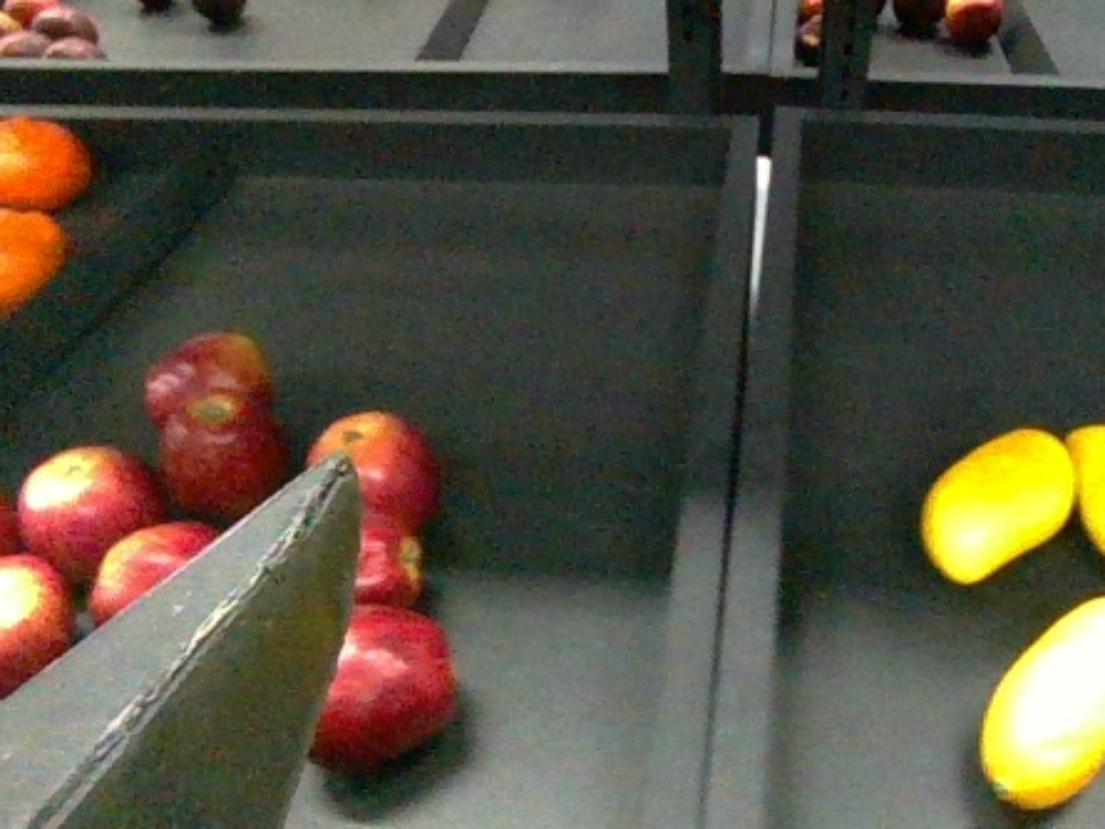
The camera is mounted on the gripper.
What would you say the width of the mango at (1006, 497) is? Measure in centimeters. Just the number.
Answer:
6.2
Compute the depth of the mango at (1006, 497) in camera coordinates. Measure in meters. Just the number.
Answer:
0.561
